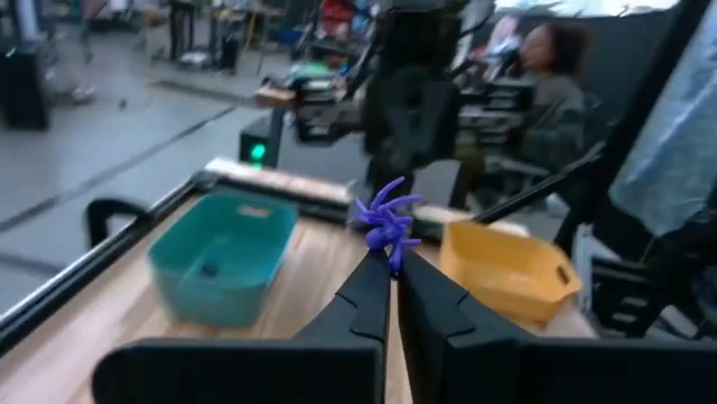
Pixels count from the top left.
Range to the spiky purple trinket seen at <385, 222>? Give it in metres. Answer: 0.112
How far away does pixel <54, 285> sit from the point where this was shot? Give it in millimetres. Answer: 427
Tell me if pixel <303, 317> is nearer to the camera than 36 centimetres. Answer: no
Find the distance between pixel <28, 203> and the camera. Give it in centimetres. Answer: 199.6
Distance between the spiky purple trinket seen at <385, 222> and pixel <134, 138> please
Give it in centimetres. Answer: 357.9
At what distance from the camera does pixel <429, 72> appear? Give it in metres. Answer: 0.280
